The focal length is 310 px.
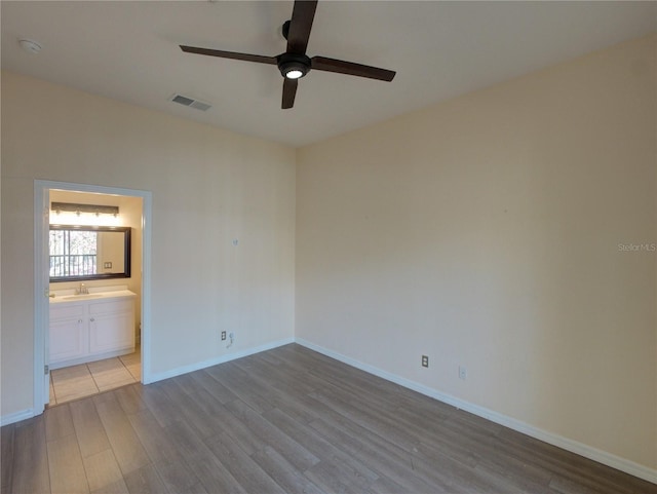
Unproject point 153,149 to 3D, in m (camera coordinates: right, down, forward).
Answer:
(-1.94, -1.08, 3.46)

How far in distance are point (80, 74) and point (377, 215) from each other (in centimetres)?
313

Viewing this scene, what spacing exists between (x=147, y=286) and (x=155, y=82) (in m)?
2.06

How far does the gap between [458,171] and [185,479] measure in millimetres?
3353

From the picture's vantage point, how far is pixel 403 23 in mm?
2033

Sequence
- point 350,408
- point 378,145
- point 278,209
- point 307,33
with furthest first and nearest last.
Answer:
point 278,209 > point 378,145 > point 350,408 > point 307,33

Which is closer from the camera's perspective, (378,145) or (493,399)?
(493,399)

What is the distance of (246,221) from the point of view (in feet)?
14.2

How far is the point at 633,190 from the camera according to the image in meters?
2.18

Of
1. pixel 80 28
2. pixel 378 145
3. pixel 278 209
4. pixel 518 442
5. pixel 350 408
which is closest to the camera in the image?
pixel 80 28

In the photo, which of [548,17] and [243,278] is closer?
[548,17]

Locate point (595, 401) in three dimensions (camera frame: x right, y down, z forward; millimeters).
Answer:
(1995, 1149, 2326)

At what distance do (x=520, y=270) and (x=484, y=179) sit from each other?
2.90 feet

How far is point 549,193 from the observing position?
252cm

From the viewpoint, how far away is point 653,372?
212cm

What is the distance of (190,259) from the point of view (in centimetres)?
377

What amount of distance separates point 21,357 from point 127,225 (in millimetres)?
2393

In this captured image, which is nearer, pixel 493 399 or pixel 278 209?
pixel 493 399

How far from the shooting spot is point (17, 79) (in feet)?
8.80

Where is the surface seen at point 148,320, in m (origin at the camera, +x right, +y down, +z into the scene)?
(-1.99, 0.82, 3.44)

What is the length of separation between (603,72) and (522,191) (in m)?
0.96

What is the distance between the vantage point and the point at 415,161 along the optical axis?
339cm

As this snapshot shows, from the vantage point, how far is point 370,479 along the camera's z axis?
2131 mm
